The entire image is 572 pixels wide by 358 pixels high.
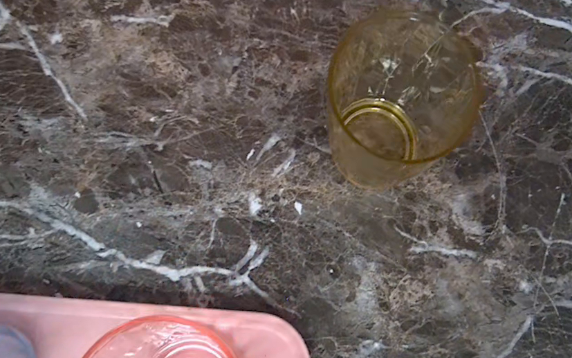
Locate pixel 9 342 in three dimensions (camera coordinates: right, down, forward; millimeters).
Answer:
(-157, 88, 267)

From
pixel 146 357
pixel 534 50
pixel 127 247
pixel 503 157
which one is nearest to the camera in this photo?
pixel 146 357

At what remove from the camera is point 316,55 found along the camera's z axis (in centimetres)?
36.0

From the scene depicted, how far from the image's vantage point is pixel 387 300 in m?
0.312

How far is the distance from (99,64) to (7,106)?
69 mm

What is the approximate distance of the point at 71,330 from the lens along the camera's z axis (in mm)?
301

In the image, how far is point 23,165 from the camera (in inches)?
13.16

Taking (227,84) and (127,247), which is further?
(227,84)

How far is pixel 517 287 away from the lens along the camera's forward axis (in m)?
0.315

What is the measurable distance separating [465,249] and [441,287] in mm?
31

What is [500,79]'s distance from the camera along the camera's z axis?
0.357 meters

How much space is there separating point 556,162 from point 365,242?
0.156 meters

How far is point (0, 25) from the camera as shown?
1.187 feet

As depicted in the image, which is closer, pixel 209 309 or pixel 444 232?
pixel 209 309

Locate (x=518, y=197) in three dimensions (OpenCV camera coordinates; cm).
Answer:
(17.0, 1.4, 33.2)

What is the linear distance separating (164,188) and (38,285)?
10.1 cm

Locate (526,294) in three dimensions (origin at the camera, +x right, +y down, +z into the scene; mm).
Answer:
(170, 77, 313)

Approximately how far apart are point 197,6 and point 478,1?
21.8cm

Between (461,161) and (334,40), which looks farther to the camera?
(334,40)

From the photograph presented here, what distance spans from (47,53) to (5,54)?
1.12 inches

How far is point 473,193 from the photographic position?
1.093ft

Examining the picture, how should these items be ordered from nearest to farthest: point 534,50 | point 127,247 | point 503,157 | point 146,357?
1. point 146,357
2. point 127,247
3. point 503,157
4. point 534,50

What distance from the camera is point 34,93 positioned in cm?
34.8
